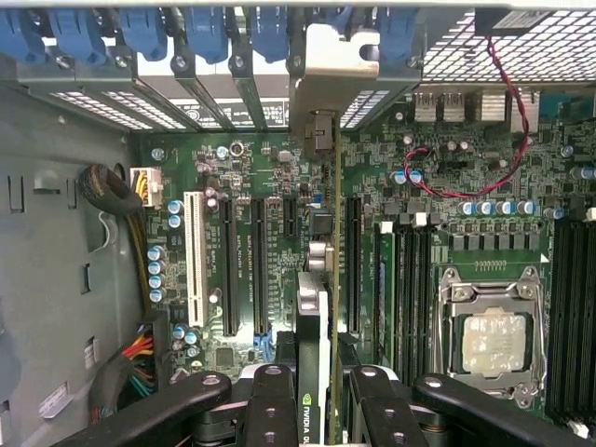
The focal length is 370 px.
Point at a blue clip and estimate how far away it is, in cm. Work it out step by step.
Location: (200, 33)
Edges: (187, 37), (226, 32)
Span in pixels = sqrt((226 - 187)**2 + (37 - 32)**2) = 39 px
True span ~ 1.2 cm
Distance from the camera = focal length * true span / span in pixels = 370 * 1.2 / 39 = 11.4 cm
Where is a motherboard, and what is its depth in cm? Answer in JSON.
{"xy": [439, 199], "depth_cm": 24.3}
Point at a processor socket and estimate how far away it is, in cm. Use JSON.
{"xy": [493, 340], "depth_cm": 24.6}
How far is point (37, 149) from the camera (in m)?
0.15
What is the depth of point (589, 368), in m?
0.26
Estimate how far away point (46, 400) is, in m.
0.15
